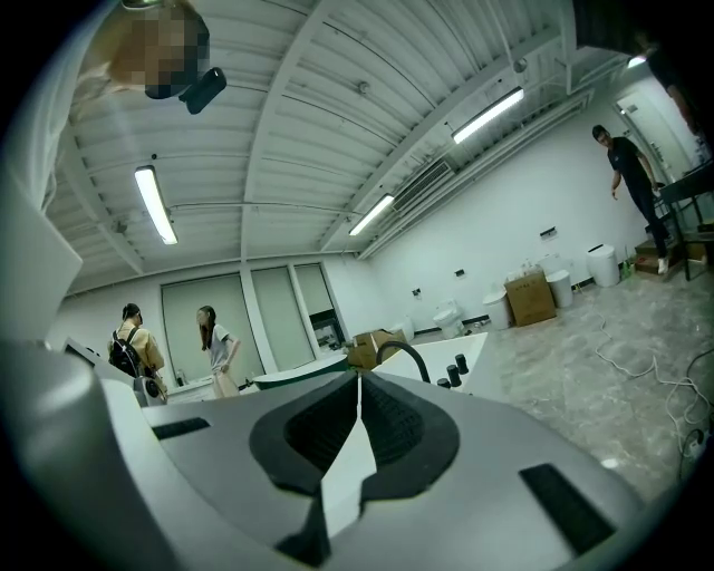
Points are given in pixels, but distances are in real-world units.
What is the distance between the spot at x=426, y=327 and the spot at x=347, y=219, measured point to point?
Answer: 3.04 m
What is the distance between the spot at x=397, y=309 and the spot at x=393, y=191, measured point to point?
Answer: 2.91 m
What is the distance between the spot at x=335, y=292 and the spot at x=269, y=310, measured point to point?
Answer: 1.52 m
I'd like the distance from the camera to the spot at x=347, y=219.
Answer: 2.75 m
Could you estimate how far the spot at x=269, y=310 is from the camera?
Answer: 3.08 m
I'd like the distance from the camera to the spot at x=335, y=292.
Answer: 3.94 m
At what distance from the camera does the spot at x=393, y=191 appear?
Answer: 2.90 m
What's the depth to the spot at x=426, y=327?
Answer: 3.90 m
